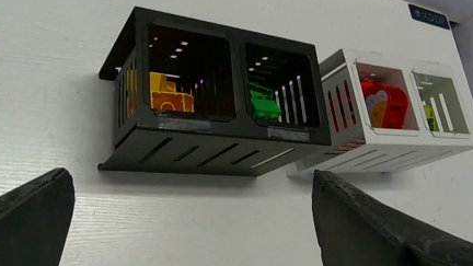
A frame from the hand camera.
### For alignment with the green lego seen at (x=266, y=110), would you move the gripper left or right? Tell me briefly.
Hmm, right.

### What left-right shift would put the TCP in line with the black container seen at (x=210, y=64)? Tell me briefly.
Maybe 8 millimeters to the right.

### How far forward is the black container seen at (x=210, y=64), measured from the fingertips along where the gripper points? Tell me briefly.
Approx. 230 millimeters.

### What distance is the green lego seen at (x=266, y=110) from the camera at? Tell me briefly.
Looks like 433 millimeters.

